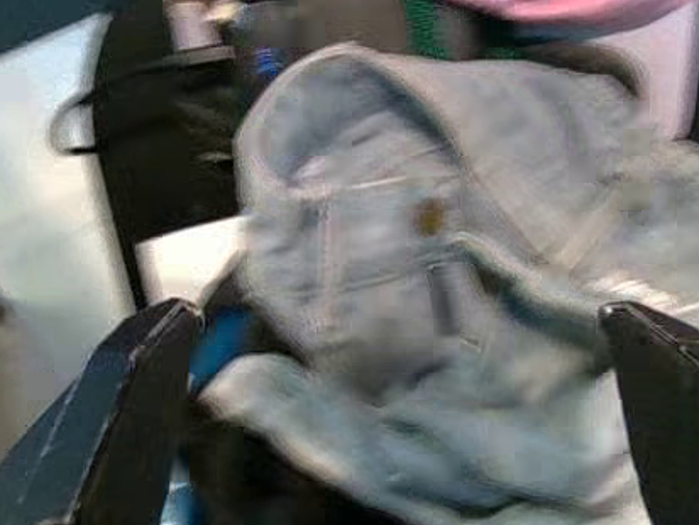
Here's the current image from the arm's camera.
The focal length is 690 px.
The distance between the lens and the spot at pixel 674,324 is 98 mm.
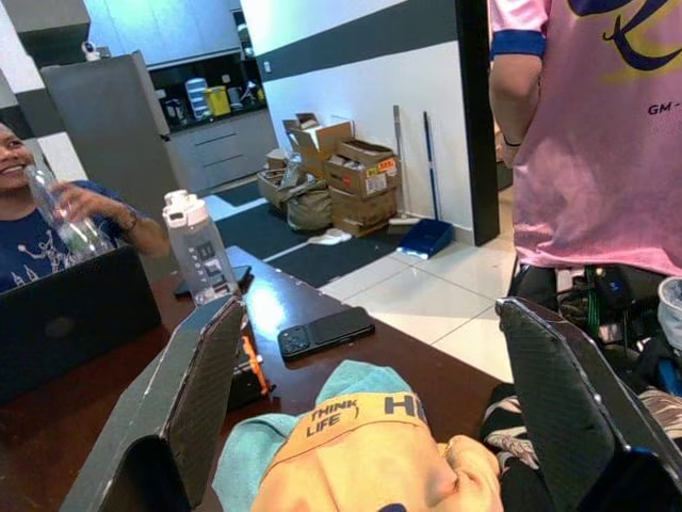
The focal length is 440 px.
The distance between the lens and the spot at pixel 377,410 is 256 mm.
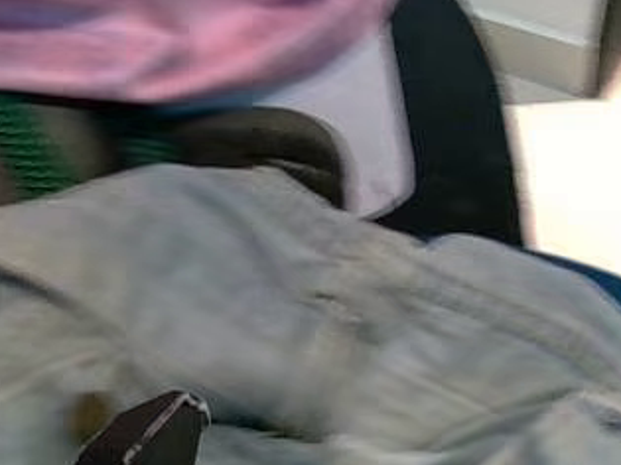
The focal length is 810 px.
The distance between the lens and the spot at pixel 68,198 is 245 mm.
